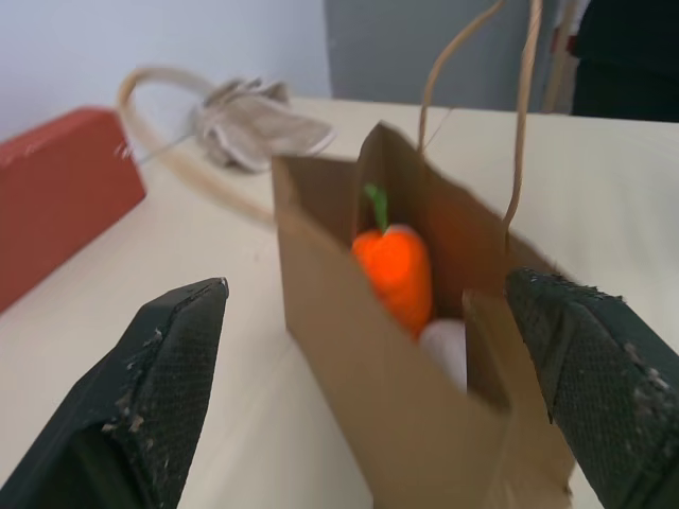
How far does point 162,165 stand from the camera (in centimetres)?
61.1

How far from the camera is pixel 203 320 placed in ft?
0.27

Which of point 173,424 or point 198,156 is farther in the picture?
point 198,156

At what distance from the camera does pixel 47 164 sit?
41.3 centimetres

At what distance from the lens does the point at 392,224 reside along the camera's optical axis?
28.1 cm

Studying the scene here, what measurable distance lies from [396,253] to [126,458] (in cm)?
19.8

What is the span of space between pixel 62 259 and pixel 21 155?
113 mm

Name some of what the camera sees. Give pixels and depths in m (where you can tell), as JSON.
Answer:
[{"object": "white toy", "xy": [446, 347]}, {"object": "orange carrot-like toy", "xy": [394, 271], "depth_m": 0.241}]

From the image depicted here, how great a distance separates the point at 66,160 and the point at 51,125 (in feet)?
0.15

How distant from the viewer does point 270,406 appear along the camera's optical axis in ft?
0.95

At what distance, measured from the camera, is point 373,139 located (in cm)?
26.2

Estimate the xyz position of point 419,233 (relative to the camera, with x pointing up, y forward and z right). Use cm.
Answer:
(1.4, 25.9, 4.9)

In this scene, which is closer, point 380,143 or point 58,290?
point 380,143

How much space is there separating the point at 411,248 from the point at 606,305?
0.17 metres

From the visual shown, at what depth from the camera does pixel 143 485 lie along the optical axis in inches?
2.41

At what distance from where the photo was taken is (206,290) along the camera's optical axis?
0.290 ft

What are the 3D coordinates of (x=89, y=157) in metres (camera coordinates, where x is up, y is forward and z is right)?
(0.109, 0.454, -0.274)

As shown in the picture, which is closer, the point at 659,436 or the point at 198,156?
the point at 659,436
